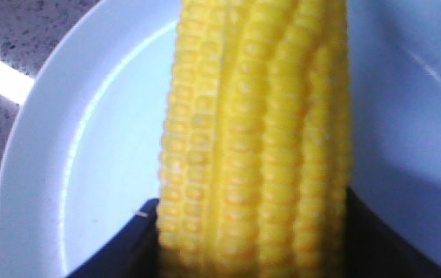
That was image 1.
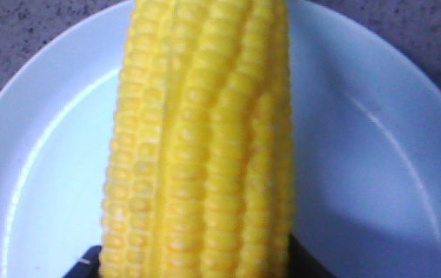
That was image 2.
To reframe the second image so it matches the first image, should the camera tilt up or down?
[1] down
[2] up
1

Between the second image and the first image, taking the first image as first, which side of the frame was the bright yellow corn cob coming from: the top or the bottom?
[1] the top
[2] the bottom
1

